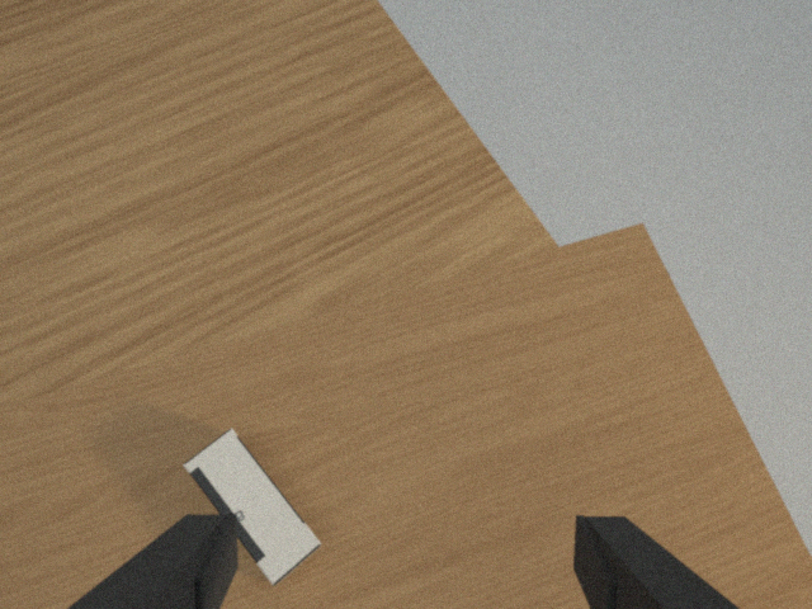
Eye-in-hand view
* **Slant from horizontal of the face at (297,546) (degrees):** 0
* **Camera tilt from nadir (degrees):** 22
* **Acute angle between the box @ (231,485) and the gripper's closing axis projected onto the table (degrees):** 49
